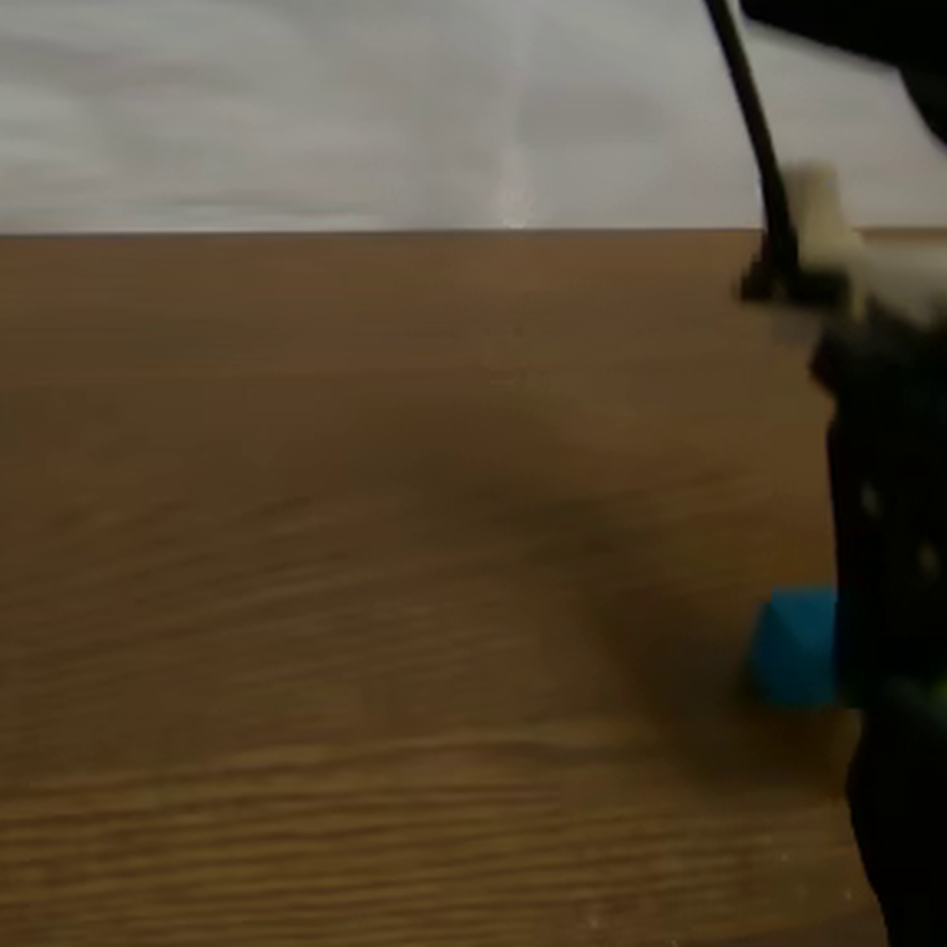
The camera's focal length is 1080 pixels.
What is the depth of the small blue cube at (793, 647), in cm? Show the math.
Actual size ≈ 3.7 cm
Edges: (793, 591), (793, 706)
Size in pixels = 706 - 591 = 115 px
Distance from the camera = focal length · actual size / size in pixels = 1080 · 3.7 / 115 = 34.7 cm
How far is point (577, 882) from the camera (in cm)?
28.5
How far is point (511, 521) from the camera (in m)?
0.418
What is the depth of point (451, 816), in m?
0.300
